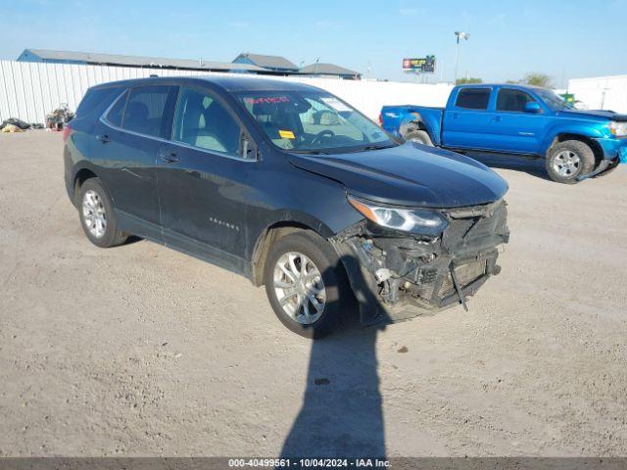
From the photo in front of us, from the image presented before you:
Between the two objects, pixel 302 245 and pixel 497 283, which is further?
pixel 497 283

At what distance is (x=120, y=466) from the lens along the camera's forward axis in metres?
2.71

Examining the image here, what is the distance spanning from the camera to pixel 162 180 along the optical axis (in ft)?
15.8

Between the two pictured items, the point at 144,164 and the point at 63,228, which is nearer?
the point at 144,164

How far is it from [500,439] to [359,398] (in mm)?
844

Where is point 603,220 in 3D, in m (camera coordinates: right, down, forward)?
(4.24, -0.21, 7.76)

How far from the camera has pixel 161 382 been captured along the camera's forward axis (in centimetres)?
345

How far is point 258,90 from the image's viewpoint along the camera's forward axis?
474 centimetres

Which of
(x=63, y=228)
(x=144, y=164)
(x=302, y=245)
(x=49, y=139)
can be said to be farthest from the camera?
(x=49, y=139)

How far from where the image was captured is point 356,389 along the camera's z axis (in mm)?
3412

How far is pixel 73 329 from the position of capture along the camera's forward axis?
163 inches

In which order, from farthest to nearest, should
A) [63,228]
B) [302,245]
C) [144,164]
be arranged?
[63,228] → [144,164] → [302,245]

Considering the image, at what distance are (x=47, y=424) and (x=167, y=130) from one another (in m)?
2.75

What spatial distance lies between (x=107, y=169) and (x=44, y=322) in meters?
1.83

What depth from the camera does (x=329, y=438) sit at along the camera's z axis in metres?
2.94

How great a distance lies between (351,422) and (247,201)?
73.1 inches

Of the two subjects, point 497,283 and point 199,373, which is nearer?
point 199,373

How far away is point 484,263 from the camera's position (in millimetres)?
4156

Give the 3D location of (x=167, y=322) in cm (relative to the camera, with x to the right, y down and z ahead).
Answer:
(-118, 71, 430)

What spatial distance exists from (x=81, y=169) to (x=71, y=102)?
17285 mm

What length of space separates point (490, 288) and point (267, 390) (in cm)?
270

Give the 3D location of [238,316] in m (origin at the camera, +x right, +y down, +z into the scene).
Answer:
(-0.62, 0.68, 4.40)

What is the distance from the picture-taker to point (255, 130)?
423 cm
